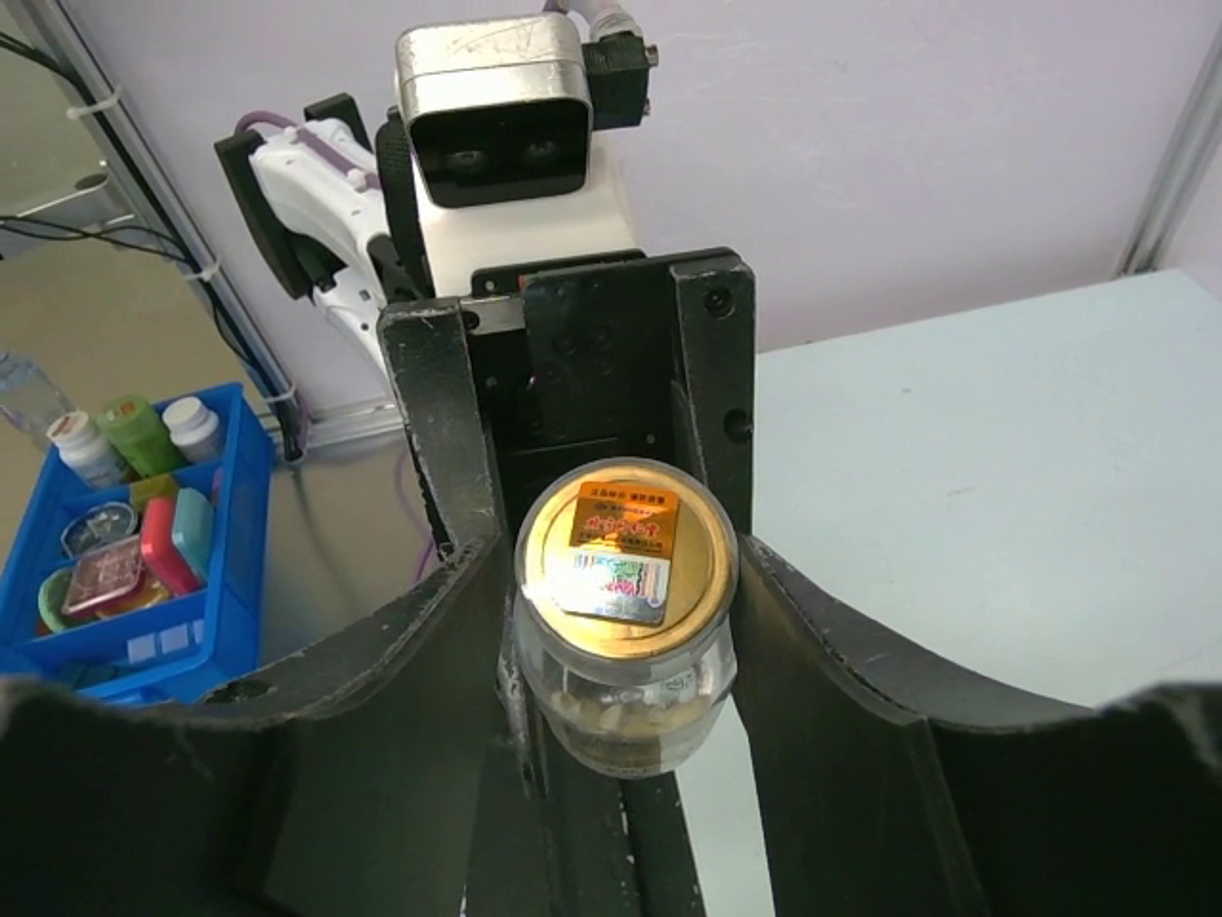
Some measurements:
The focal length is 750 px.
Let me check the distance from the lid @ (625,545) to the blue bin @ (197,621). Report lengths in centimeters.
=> 63.6 centimeters or so.
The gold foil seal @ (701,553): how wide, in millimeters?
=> That'd be about 37 millimeters.
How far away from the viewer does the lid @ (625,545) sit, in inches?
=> Around 5.2 inches.
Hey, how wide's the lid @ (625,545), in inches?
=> Approximately 1.5 inches.
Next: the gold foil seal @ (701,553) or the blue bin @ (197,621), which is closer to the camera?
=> The gold foil seal is closest.
